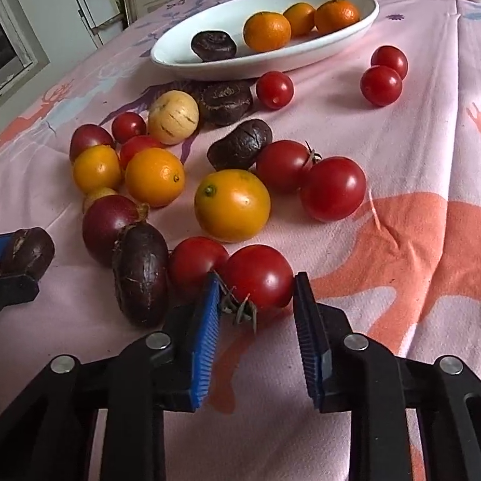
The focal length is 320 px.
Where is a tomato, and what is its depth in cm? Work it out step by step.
Location: (332, 192)
Edge pixels: (311, 215), (355, 163)
Span in the image = √((355 − 311)² + (215 − 163)²) = 68 px
Real span ≈ 3.3 cm
Depth = focal length × real span / span in the image = 320 × 3.3 / 68 = 15.5 cm
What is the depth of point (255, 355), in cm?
11.6
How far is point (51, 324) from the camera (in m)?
0.145
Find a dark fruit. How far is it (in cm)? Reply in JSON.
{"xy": [29, 251], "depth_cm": 14.1}
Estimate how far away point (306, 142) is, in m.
0.203
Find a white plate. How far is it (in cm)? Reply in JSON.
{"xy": [173, 54], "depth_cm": 33.5}
